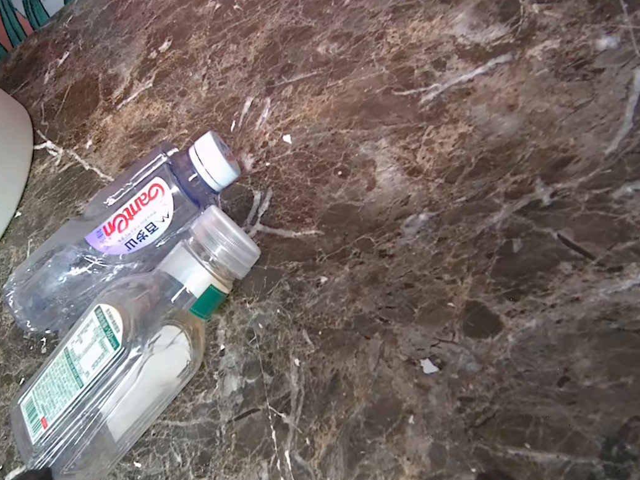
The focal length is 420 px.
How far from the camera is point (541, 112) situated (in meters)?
0.23

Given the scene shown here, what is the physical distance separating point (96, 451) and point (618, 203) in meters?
0.27

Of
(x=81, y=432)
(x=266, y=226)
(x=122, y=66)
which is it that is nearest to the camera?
(x=81, y=432)

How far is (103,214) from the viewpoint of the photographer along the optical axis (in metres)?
0.24

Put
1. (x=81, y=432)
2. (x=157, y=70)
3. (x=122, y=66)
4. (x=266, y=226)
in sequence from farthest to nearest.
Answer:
(x=122, y=66)
(x=157, y=70)
(x=266, y=226)
(x=81, y=432)

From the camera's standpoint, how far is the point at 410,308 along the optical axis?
21.5 centimetres

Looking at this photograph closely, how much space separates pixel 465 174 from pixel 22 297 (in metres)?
0.28

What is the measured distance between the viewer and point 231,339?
24.3 cm

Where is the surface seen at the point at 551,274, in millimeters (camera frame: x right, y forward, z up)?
(99, 199, -15)

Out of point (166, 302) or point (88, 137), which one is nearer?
point (166, 302)

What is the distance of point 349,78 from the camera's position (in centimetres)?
27.6

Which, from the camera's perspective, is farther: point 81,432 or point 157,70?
point 157,70

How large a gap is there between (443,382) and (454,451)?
27 mm

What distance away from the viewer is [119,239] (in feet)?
0.78

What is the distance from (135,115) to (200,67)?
0.07m

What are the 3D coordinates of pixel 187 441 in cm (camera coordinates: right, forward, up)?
(-7.9, 23.1, -11.1)

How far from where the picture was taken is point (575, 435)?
0.18m

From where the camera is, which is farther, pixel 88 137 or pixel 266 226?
pixel 88 137

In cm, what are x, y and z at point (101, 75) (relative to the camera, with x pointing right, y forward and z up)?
(-21.9, 38.9, 15.2)

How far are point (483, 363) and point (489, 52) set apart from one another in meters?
0.16

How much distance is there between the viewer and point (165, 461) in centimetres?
23.1

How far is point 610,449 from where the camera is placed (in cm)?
17.3
